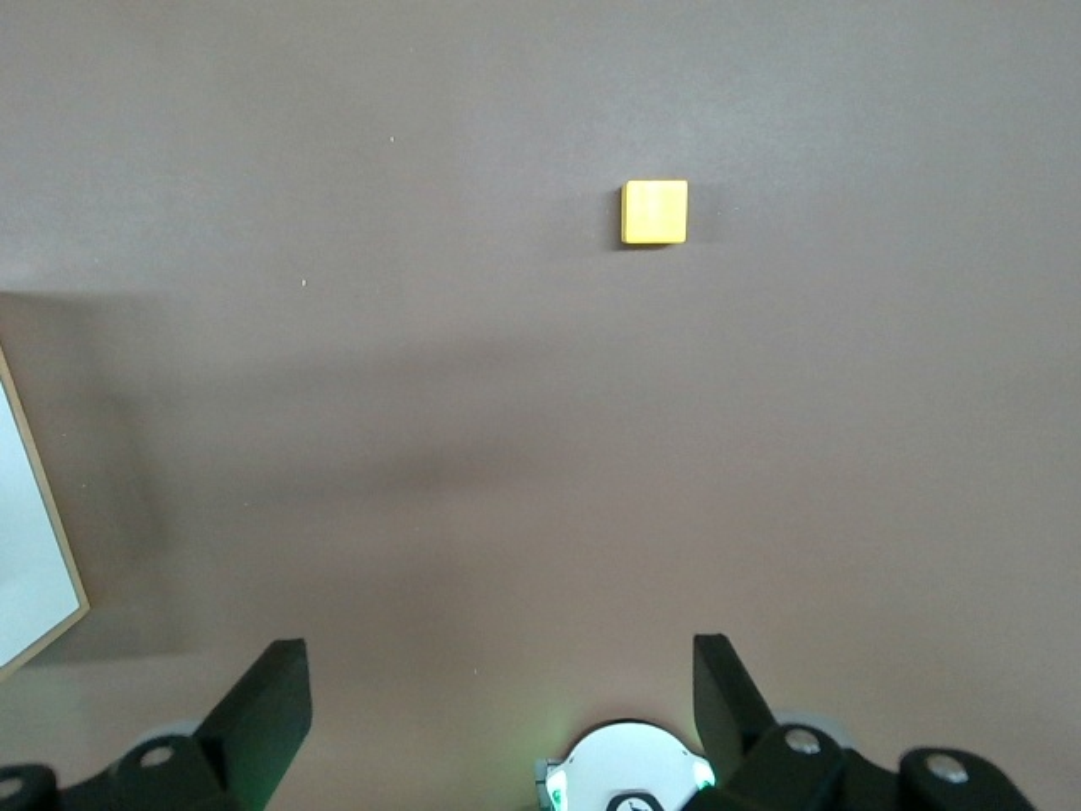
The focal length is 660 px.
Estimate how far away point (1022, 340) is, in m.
0.593
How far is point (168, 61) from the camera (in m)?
0.558
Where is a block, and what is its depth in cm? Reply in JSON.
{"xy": [654, 203], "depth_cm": 54.1}
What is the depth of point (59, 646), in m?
0.721
